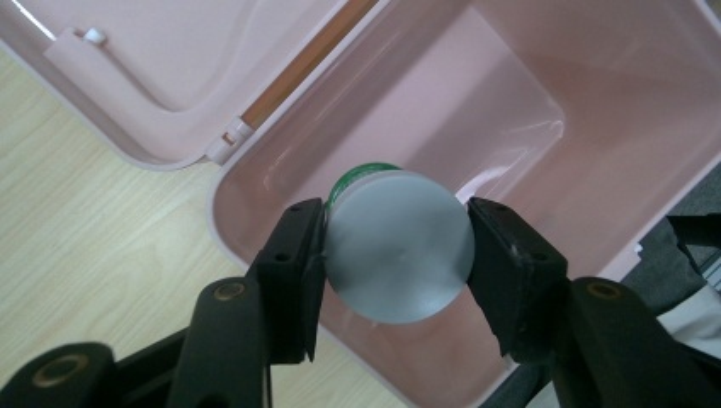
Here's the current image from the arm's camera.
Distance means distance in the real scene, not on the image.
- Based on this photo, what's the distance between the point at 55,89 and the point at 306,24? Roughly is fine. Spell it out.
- eleven centimetres
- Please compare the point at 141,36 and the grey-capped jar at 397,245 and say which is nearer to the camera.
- the grey-capped jar at 397,245
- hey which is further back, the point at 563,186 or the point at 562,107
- the point at 562,107
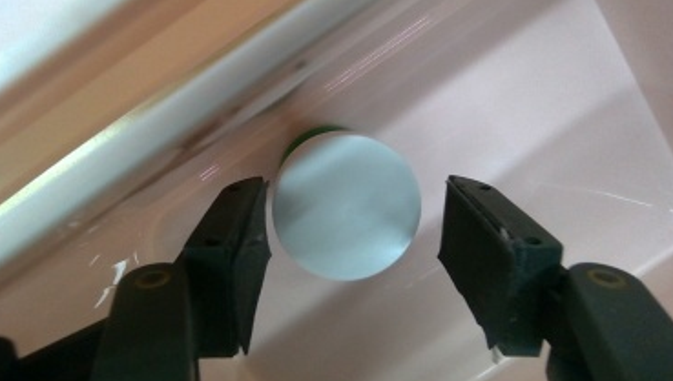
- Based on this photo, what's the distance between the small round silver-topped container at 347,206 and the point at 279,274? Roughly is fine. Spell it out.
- eight centimetres
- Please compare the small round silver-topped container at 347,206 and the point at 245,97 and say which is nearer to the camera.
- the small round silver-topped container at 347,206
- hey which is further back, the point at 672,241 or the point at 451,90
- the point at 672,241
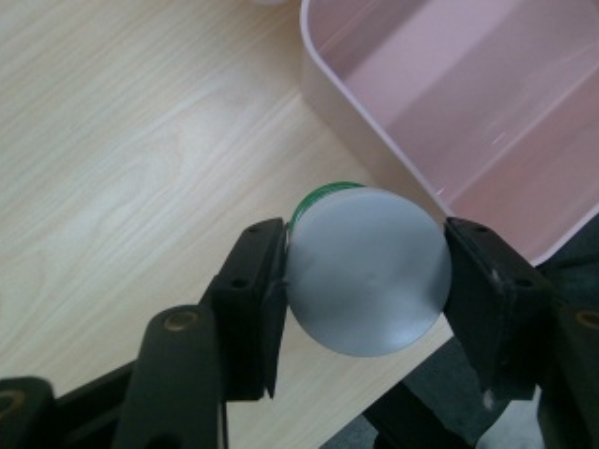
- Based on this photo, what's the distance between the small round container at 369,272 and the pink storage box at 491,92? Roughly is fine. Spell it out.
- twenty-six centimetres
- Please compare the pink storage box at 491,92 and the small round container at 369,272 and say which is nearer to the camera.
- the small round container
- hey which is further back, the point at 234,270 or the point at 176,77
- the point at 176,77
